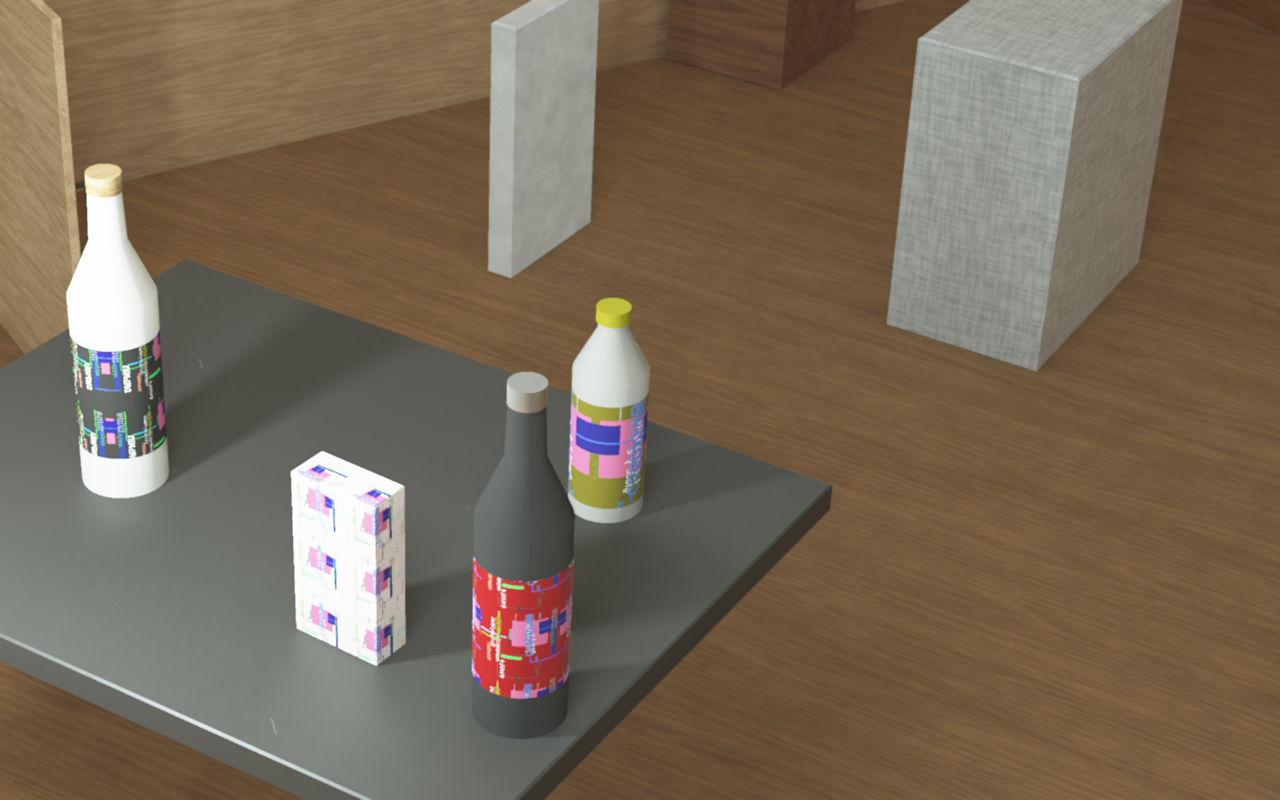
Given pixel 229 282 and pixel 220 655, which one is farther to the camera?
pixel 229 282

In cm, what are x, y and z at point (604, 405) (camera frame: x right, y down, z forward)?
(-3.1, 0.5, 212.4)

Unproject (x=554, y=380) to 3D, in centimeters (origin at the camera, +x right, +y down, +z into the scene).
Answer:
(-13.4, -3.1, 387.7)

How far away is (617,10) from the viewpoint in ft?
15.96

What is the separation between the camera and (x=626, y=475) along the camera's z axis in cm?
216.6

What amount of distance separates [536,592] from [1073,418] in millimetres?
2135

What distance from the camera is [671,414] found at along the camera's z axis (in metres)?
3.81

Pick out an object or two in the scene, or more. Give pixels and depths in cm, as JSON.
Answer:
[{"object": "bottle", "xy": [522, 578], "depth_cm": 184.5}]

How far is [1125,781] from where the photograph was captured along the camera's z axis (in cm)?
310.1

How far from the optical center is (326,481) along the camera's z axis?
194.2 centimetres

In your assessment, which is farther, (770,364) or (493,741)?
(770,364)

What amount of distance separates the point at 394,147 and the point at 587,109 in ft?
1.70

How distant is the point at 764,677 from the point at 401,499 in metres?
1.38

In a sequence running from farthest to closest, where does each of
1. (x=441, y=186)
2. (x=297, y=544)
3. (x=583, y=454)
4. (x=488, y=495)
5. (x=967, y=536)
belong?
(x=441, y=186) > (x=967, y=536) > (x=583, y=454) > (x=297, y=544) > (x=488, y=495)

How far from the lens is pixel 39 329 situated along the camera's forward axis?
376.4 centimetres

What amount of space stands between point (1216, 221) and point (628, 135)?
1.09 metres

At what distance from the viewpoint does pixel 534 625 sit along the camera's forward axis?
1.87 metres

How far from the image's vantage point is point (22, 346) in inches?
152.34
